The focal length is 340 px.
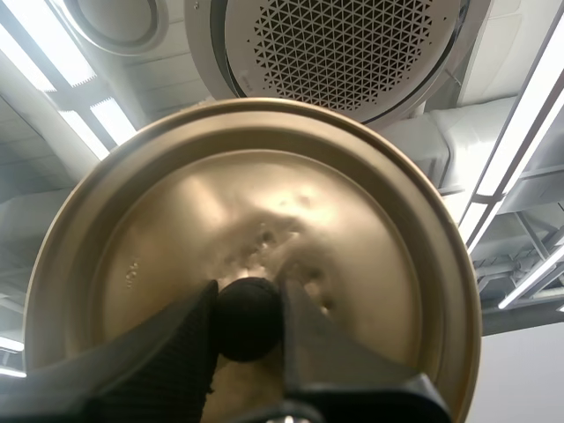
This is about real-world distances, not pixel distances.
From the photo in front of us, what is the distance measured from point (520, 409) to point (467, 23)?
47.05 inches

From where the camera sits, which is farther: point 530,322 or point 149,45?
point 530,322

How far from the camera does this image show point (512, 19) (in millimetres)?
1564

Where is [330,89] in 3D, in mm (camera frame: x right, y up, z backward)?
(149, 434, -1224)

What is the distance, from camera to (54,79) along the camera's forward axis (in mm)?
1103

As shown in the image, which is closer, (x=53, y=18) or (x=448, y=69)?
(x=53, y=18)

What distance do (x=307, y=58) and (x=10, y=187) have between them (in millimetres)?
2340

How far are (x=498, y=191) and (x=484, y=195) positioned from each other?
0.271 ft

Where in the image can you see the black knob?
(248, 315)

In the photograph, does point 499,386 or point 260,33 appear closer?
point 499,386

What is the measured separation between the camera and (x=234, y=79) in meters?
1.170

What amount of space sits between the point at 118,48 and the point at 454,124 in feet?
6.005

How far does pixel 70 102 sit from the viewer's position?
117.3cm

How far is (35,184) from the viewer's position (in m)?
2.347

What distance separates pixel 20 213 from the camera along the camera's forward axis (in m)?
2.197

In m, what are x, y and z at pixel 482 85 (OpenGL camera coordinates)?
(1.096, 0.710, -1.918)

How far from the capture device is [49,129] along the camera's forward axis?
1.531m

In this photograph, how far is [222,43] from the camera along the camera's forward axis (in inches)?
42.47
